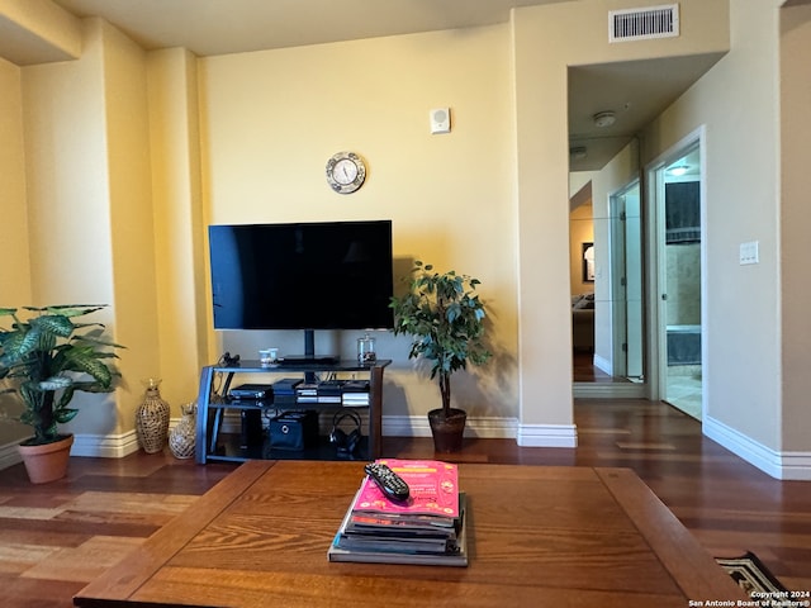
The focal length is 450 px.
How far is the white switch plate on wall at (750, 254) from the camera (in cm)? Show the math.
Edges: (749, 241), (749, 264)
Actual size parallel to the image plane ~ 12.8 cm
Size in pixels = 264 - 241 = 23 px
Distance from the camera = focal length * actual size / size in pixels = 450 * 12.8 / 23 = 250.4 cm
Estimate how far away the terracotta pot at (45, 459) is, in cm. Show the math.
Edges: (18, 450), (73, 440)
Actual size parallel to the image plane ~ 30.7 cm
Size in pixels = sqrt((73 - 18)**2 + (450 - 440)**2) = 56 px
Distance from the camera = focal length * actual size / size in pixels = 450 * 30.7 / 56 = 246.7 cm
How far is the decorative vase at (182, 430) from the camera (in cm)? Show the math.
Edges: (183, 405), (182, 459)
Actual size parallel to the image plane ~ 33.8 cm
Size in pixels = sqrt((183 - 182)**2 + (459 - 405)**2) = 54 px
Distance from the camera = focal length * actual size / size in pixels = 450 * 33.8 / 54 = 281.7 cm
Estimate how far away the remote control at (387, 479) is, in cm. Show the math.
Edges: (368, 463), (407, 499)
Actual size parallel to the image plane ~ 12.1 cm
Size in pixels = sqrt((407 - 368)**2 + (499 - 463)**2) = 53 px
Distance from the camera = focal length * actual size / size in pixels = 450 * 12.1 / 53 = 102.7 cm
